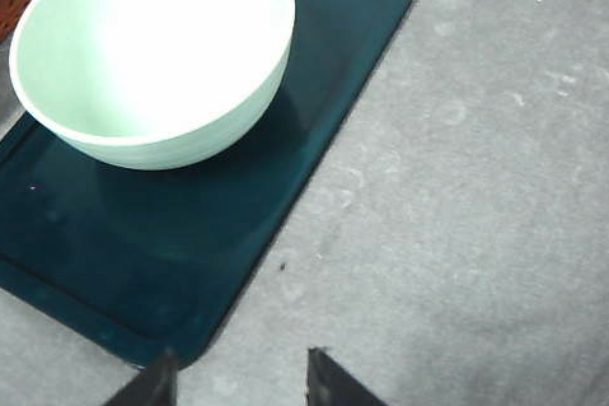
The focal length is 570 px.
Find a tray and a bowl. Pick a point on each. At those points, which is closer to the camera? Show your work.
Tray: pixel (140, 259), depth: about 27.6 cm
Bowl: pixel (148, 55), depth: about 31.6 cm
Compare the depths: 27.6 < 31.6
Answer: tray
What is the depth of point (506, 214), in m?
0.259
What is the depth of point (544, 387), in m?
0.225
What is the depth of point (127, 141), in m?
0.234
